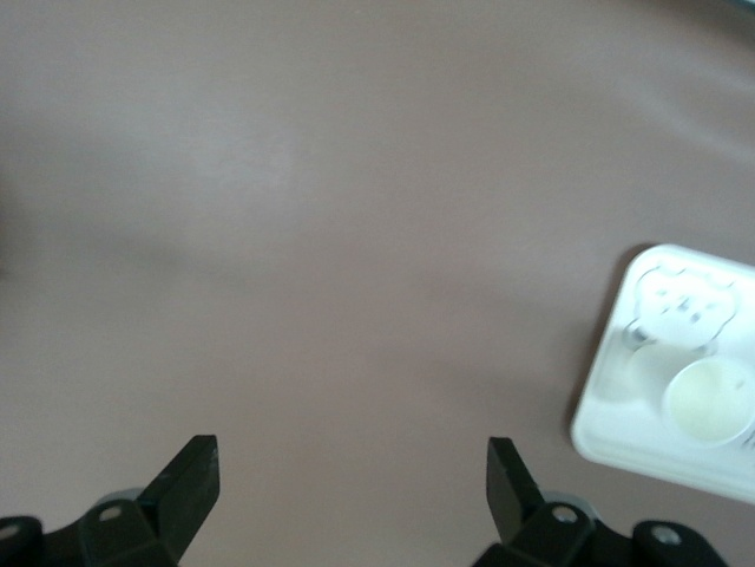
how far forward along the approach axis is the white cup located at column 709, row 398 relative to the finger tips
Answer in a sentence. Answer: Along the gripper's pointing direction, the white cup located at column 709, row 398 lies ahead of the fingertips by 20.6 centimeters.
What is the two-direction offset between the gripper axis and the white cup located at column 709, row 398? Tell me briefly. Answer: Move 28.0 centimeters to the right and 4.6 centimeters down.
